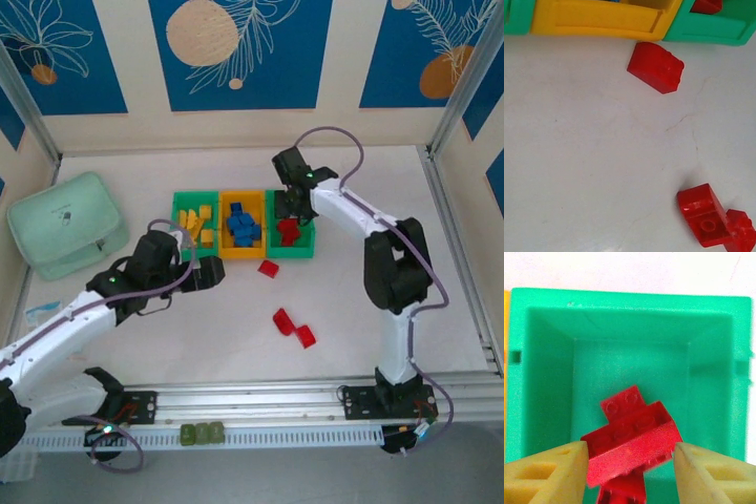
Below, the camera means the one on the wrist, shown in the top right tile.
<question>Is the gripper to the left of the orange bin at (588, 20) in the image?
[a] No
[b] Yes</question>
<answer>[a]</answer>
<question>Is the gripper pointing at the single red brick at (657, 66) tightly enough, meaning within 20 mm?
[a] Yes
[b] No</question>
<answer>[b]</answer>
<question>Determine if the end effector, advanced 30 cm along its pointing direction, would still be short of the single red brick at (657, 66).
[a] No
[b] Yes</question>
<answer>[a]</answer>
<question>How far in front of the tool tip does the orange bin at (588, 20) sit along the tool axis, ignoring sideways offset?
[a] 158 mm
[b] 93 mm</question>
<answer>[a]</answer>
